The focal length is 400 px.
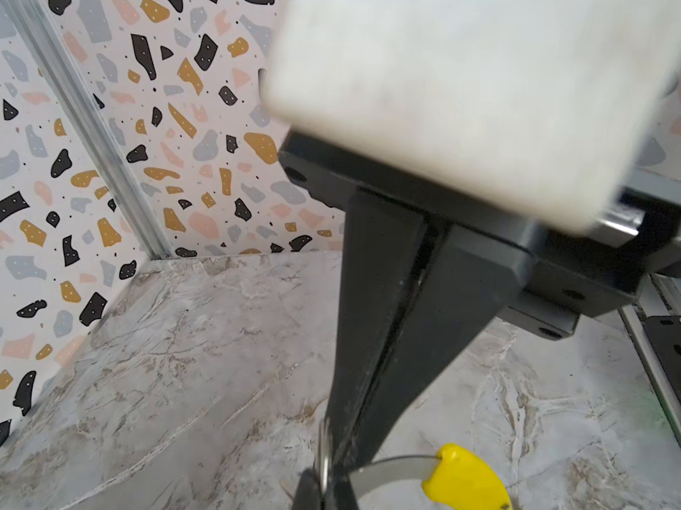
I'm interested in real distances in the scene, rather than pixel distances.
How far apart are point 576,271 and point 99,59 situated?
2.313 feet

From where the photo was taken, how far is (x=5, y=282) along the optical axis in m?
0.514

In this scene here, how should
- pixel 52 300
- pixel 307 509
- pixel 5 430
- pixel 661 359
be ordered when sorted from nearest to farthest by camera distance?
pixel 307 509
pixel 661 359
pixel 5 430
pixel 52 300

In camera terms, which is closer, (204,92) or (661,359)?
(661,359)

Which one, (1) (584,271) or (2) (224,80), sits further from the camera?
(2) (224,80)

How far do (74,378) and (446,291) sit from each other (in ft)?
2.009

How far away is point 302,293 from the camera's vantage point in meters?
0.577

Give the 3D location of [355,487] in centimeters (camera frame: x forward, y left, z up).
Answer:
(11.0, -0.4, -6.1)

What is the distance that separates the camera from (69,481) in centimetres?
41.7

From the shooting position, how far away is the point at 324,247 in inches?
28.71

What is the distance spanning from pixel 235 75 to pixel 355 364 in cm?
56.9

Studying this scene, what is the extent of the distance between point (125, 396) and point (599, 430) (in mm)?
522

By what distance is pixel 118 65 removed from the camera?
59.5 centimetres

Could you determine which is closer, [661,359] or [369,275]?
[369,275]

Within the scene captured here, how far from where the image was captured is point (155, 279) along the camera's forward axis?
0.680 meters

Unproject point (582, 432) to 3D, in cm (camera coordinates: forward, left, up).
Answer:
(36.5, -21.5, -14.9)

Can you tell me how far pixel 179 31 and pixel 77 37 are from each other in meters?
0.165

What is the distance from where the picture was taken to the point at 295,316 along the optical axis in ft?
1.790

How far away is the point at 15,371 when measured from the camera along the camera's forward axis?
519 millimetres

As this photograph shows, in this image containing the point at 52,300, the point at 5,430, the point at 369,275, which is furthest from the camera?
the point at 52,300

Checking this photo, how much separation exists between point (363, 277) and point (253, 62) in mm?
546

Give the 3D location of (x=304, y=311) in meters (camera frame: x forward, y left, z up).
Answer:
(0.548, 0.051, -0.074)

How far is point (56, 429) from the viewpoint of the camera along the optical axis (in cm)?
47.3
